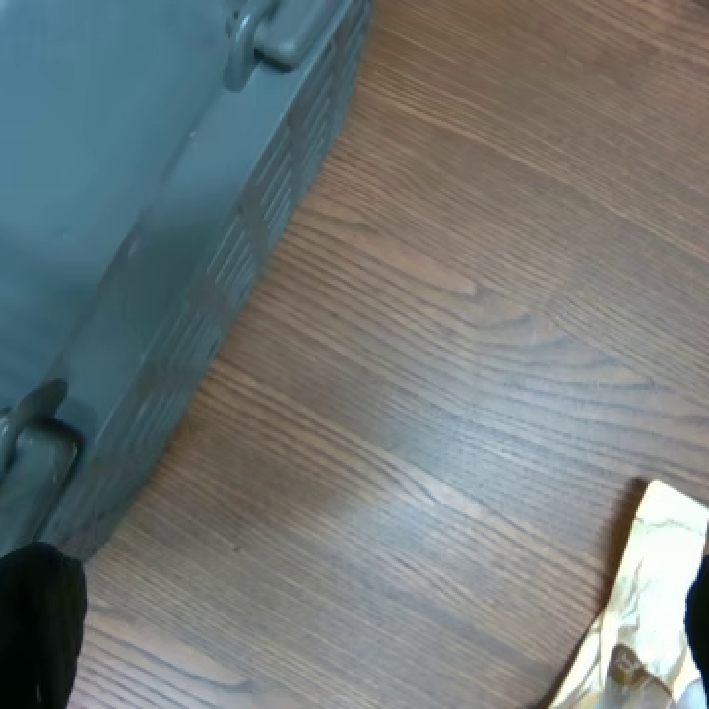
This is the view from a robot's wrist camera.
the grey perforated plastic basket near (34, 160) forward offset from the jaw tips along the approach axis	34.2 cm
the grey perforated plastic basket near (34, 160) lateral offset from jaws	Left 21.9 cm
